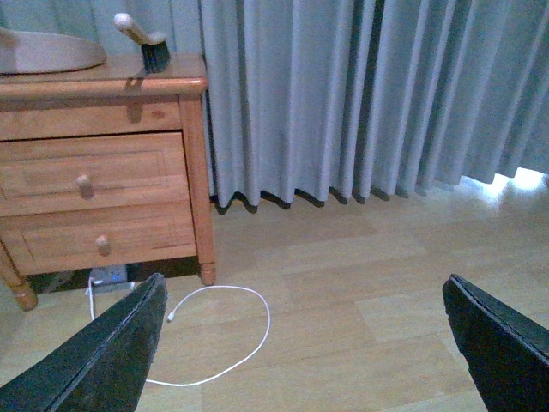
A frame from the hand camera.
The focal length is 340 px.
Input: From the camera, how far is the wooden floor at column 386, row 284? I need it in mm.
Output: Roughly 913 mm
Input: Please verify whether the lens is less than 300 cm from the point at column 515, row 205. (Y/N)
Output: Y
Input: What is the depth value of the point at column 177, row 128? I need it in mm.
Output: Roughly 649 mm
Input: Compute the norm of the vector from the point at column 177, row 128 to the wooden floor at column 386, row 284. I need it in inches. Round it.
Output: Roughly 26 in
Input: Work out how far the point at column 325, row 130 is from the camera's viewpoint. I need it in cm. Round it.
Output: Roughly 95 cm
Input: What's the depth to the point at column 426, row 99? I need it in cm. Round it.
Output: Roughly 94 cm
